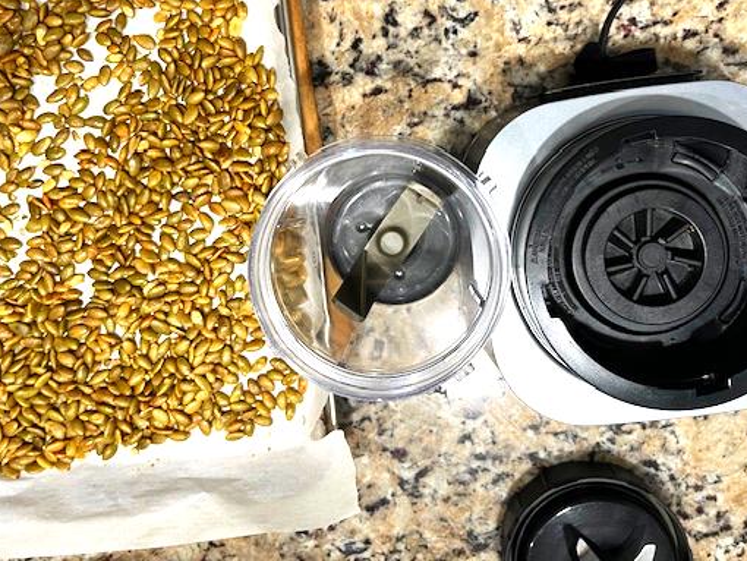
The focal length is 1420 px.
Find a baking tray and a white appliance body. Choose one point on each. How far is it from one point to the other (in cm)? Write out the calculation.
Baking tray: at (296, 49), depth ≈ 62.9 cm
White appliance body: at (545, 142), depth ≈ 59.4 cm
Difference in the image plane ≈ 11.5 cm
Depth difference = 62.9 - 59.4 = 3.5 cm
Distance = sqrt(difference in the image plane^2 + depth difference^2) = sqrt(11.5^2 + 3.5^2) = 12.0 cm
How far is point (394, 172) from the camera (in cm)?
61.6
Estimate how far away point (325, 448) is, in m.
0.643
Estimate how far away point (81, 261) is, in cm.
65.6
